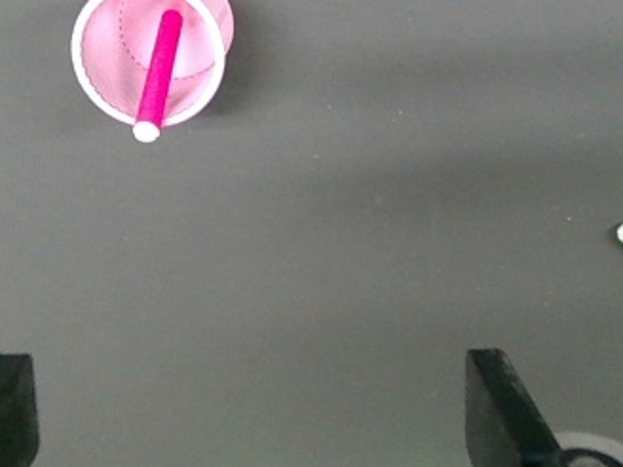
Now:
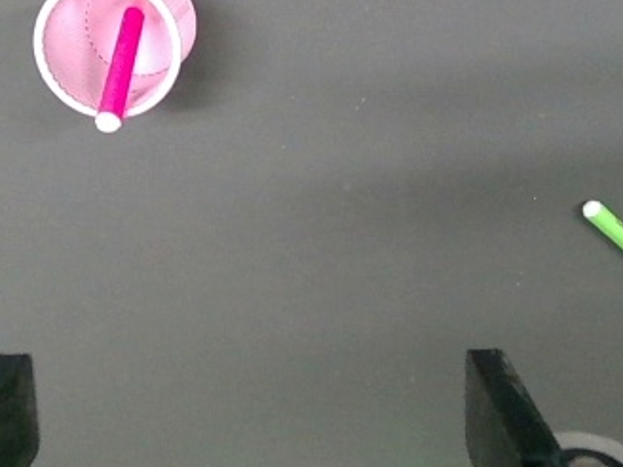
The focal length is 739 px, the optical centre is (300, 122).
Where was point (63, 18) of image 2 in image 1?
[101, 20]
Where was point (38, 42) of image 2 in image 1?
[76, 46]
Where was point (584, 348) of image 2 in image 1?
[608, 370]
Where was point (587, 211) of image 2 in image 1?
[622, 234]
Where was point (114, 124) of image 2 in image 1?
[153, 134]
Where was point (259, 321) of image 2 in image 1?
[281, 331]
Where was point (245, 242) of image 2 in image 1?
[272, 250]
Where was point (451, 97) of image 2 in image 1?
[490, 113]
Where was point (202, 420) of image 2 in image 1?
[218, 427]
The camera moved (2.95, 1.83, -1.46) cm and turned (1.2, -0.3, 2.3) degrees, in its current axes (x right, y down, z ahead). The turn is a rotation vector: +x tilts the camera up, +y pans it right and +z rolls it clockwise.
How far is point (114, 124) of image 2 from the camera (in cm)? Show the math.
In image 1: (153, 134)
Lens distortion: small
Without the rotation = (153, 134) rotated by (-1.2, 0.3, -2.3) degrees = (158, 155)
Shift in x = 158 - 114 = 44 px
Pixels from centre = 158 - 300 = -142 px
Depth = (focal length · move right - pixels from centre · move ahead) / shift = (739 · 2.95 - (-142) · (-1.46)) / 44 = (2180.05 - 207.32) / 44 = 1972.73 / 44 = 44.8 cm
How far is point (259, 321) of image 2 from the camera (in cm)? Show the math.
In image 1: (281, 331)
Lens distortion: small
Without the rotation = (281, 331) rotated by (-1.2, 0.3, -2.3) degrees = (294, 348)
Shift in x = 294 - 259 = 35 px
Pixels from centre = 294 - 300 = -6 px
Depth = (focal length · move right - pixels from centre · move ahead) / shift = (739 · 2.95 - (-6) · (-1.46)) / 35 = (2180.05 - 8.76) / 35 = 2171.29 / 35 = 62.0 cm
